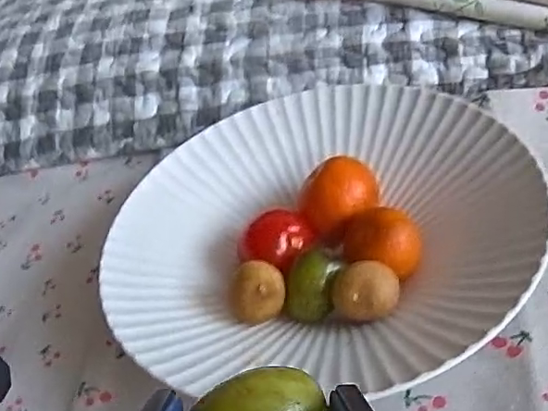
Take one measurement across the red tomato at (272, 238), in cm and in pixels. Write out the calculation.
Real size ≈ 2.8 cm
Edge pixels: (253, 219), (293, 259)
Apparent size = sqrt((293 - 253)^2 + (259 - 219)^2) = 57 px
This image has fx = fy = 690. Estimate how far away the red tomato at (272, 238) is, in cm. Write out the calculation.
Distance from the camera = focal length * real size / apparent size = 690 * 2.8 / 57 = 33.9 cm
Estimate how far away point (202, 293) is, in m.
0.336
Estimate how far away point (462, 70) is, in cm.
39.9
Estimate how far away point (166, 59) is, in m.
0.464
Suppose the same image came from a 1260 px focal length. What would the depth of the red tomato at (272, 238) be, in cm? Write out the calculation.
Distance from the camera = focal length * real size / apparent size = 1260 * 2.8 / 57 = 61.9 cm
